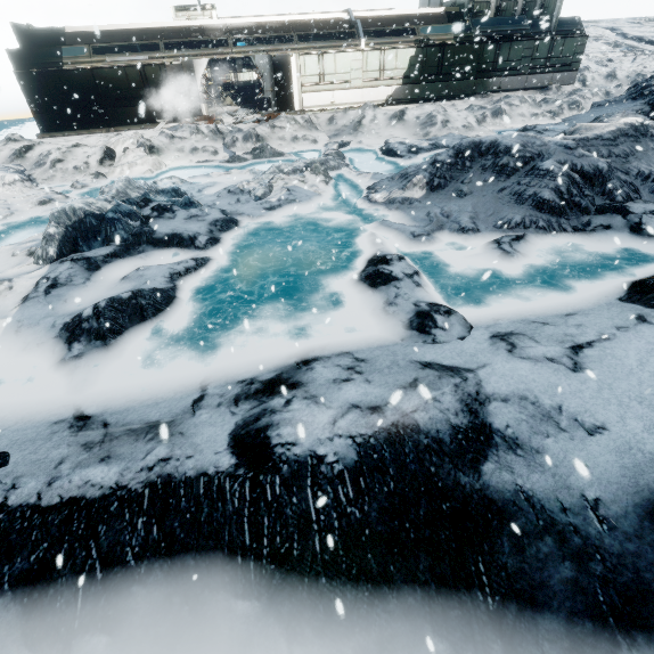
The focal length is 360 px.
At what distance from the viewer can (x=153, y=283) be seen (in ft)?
23.3

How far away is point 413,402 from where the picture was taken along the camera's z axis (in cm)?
404

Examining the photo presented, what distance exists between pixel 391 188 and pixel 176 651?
1088cm

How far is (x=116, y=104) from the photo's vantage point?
19.4 meters

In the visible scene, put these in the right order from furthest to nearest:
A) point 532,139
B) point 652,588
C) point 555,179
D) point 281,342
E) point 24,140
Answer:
point 24,140, point 532,139, point 555,179, point 281,342, point 652,588

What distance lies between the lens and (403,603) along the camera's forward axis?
287cm

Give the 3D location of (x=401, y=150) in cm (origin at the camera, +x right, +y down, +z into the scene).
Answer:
(312, -738, 1543)

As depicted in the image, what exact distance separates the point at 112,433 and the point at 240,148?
54.8ft

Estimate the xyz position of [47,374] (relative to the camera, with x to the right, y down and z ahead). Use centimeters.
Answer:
(-422, 72, 539)

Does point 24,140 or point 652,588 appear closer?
point 652,588

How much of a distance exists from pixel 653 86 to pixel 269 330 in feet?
85.7

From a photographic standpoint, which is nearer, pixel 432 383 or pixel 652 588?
pixel 652 588

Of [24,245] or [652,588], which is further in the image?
[24,245]

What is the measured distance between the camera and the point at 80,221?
8.41 m

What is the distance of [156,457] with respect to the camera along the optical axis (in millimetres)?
3738

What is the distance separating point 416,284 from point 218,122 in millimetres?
17990

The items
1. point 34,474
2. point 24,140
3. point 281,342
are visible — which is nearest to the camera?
point 34,474

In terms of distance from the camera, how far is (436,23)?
22.5 m

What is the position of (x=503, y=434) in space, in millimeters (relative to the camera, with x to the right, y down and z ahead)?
(1778, 1091, 3729)

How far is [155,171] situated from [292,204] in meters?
8.26

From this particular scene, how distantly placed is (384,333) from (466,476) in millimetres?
2737

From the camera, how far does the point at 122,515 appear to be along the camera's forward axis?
130 inches

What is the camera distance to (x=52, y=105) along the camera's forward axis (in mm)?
18839
